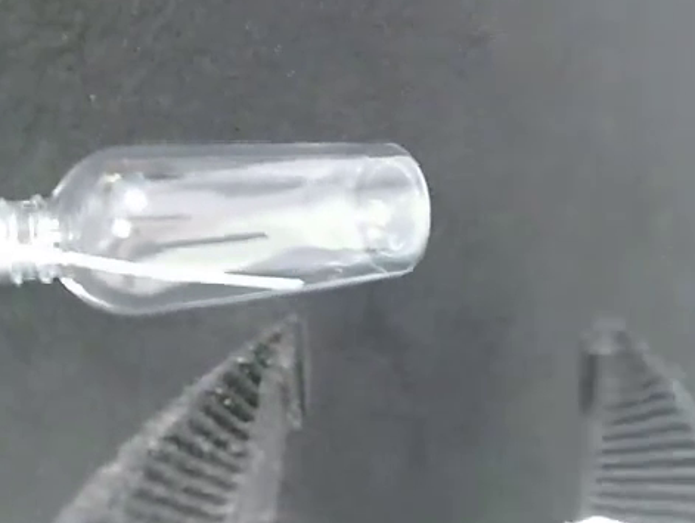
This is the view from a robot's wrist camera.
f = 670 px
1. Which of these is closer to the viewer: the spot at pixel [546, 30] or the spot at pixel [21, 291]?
the spot at pixel [21, 291]
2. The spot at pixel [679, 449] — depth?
roughly 92 mm
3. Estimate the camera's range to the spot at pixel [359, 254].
roughly 208 mm
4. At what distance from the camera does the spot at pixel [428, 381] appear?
roughly 238 mm
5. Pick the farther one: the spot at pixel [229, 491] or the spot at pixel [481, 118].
the spot at pixel [481, 118]
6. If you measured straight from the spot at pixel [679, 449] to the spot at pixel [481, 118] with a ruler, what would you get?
roughly 192 mm
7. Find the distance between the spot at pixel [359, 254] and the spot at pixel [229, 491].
roughly 120 mm
